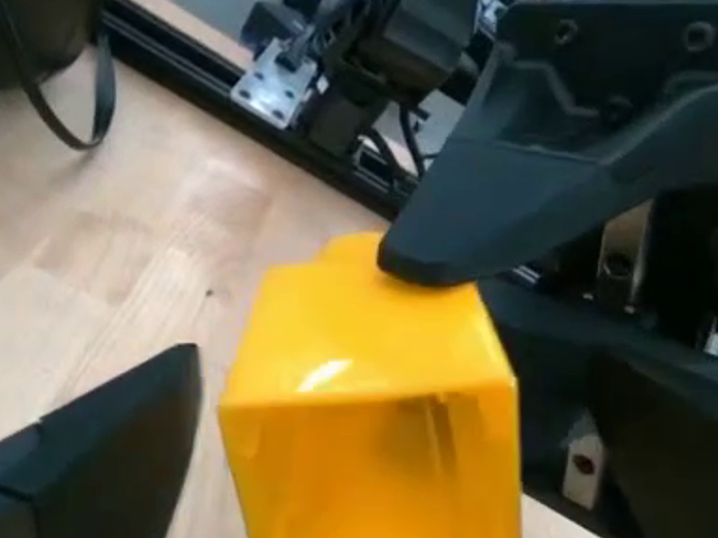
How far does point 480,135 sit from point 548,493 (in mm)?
117

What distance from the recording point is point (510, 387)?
0.224 ft

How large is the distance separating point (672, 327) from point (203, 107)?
0.39m

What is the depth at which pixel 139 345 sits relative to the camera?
0.865 ft

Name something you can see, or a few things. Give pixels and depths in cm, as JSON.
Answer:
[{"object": "brick", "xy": [375, 407], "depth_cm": 6.8}]

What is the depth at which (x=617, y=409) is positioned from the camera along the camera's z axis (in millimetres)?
98

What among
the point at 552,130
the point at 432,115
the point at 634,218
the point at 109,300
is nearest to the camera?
the point at 552,130

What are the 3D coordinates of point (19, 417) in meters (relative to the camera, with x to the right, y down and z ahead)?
(-0.121, 0.053, 0.211)

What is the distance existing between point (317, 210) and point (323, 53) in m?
0.12

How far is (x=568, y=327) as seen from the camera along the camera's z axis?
0.435 feet

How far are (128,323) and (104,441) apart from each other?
0.21 metres

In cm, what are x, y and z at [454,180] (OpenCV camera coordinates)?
(1.5, -1.4, 9.8)

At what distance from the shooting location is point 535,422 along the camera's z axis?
12.0 centimetres

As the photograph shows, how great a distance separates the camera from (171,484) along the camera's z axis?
91 millimetres

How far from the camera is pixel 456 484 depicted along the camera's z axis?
0.07m

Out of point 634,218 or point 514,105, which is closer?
point 514,105

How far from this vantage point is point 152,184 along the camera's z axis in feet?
1.16

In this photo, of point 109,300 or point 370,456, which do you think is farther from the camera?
point 109,300
